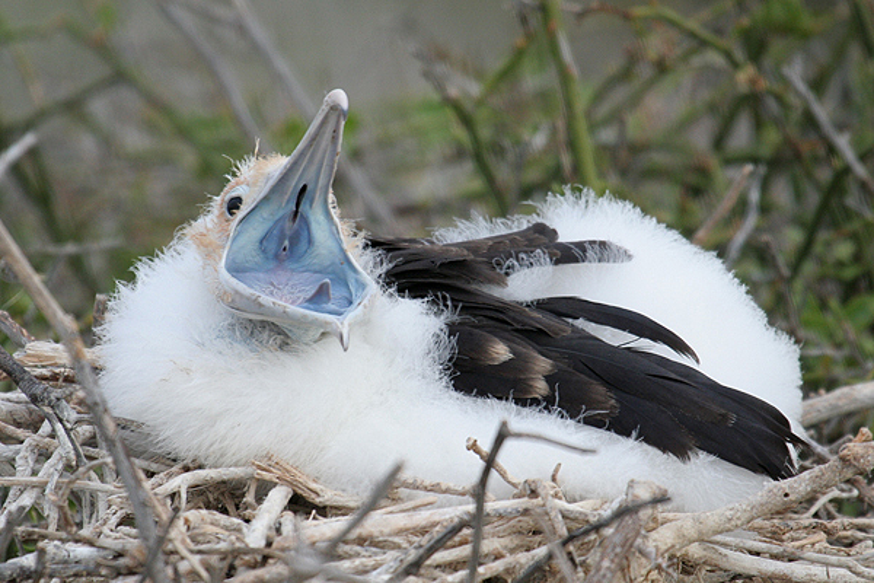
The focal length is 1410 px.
> Which is nearer to us in this shot, the brown branch at 723,206 or the frigatebird chick?
The frigatebird chick.
> How far is the frigatebird chick at 450,341 to the brown branch at 723,206, in millimetres?
roughly 259 mm
> Can I get the width of the brown branch at 723,206, in millimetres?
Maybe 7 mm.
